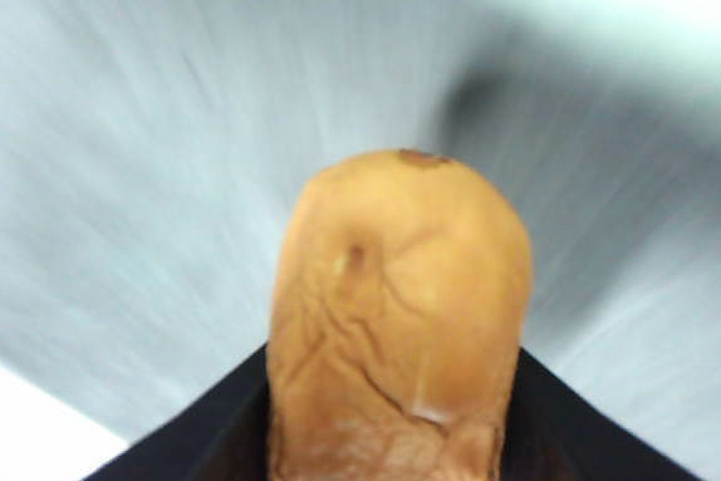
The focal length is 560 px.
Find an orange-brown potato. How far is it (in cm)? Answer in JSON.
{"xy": [403, 286], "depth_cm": 8.3}
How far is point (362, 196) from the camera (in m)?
0.089
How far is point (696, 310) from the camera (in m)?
0.155
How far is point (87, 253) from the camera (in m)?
0.196
